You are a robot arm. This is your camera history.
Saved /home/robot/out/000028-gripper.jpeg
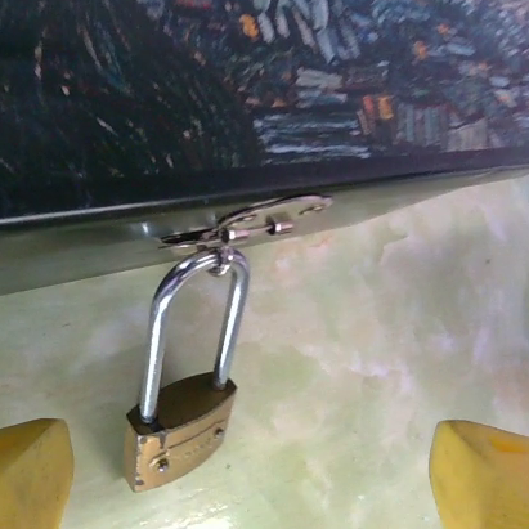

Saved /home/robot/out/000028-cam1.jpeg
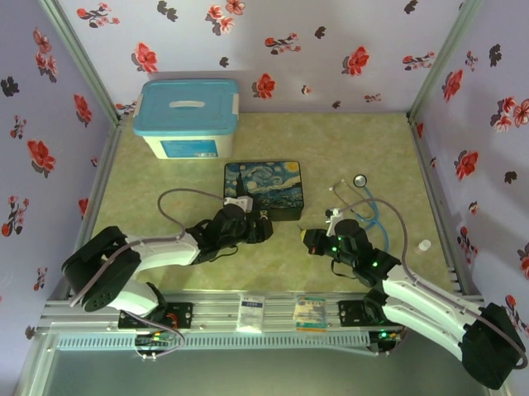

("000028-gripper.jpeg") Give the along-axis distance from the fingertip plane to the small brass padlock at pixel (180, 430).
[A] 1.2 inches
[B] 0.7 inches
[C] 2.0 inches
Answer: B
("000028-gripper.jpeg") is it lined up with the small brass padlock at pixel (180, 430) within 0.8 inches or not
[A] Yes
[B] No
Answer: B
